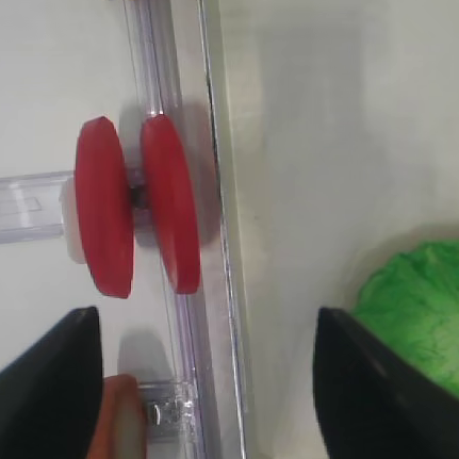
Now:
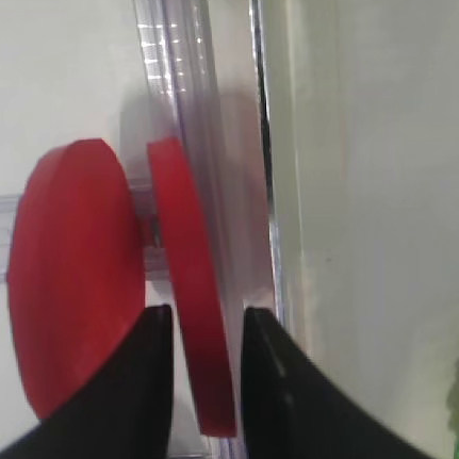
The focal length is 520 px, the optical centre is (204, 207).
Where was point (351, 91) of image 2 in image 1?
[264, 105]
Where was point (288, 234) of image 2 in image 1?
[228, 200]
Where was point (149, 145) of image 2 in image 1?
[145, 122]
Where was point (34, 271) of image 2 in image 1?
[88, 174]
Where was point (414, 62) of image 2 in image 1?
[299, 88]
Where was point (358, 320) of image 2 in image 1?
[276, 261]
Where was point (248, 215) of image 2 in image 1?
[202, 186]
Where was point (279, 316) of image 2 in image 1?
[224, 259]
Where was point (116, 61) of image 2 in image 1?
[118, 85]
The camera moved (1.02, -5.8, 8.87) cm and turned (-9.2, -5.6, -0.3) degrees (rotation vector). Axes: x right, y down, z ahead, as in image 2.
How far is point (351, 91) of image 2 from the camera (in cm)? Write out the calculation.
Match in image 1: (264, 105)
Lens distortion: small
Corrected for the turn = (264, 105) rotated by (9.2, 5.6, 0.3) degrees = (321, 13)
Shift in y = 13 − 91 = -78 px
Pixels from centre = 13 − 207 = -194 px
Depth = (focal length × move down − pixels from centre × move ahead) / shift = (520 × (-5.8) − (-194) × 8.87) / (-78) = (-3016 − (-1720.78)) / (-78) = -1295.22 / (-78) = 16.6 cm
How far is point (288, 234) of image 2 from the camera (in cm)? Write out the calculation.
Match in image 1: (228, 200)
Lens distortion: small
Corrected for the turn = (228, 200) rotated by (9.2, 5.6, 0.3) degrees = (280, 115)
Shift in y = 115 − 234 = -119 px
Pixels from centre = 115 − 207 = -92 px
Depth = (focal length × move down − pixels from centre × move ahead) / shift = (520 × (-5.8) − (-92) × 8.87) / (-119) = (-3016 − (-816.04)) / (-119) = -2199.96 / (-119) = 18.5 cm
